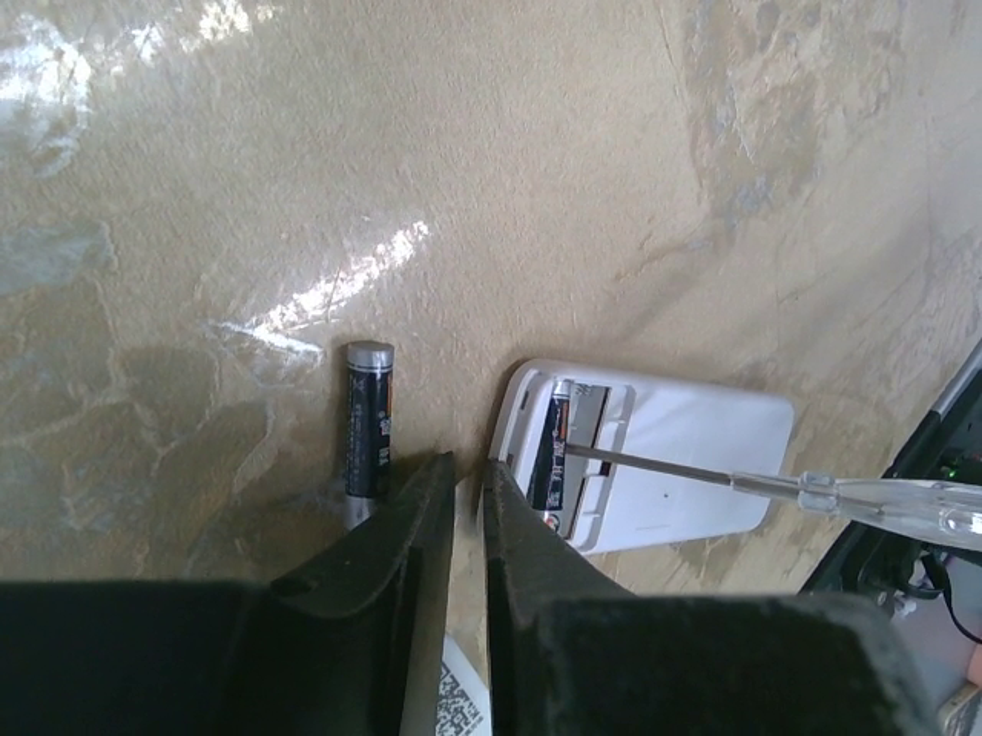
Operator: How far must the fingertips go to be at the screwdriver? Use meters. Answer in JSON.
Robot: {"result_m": 0.101}
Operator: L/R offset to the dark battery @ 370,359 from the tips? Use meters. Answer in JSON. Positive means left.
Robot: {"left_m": 0.019}
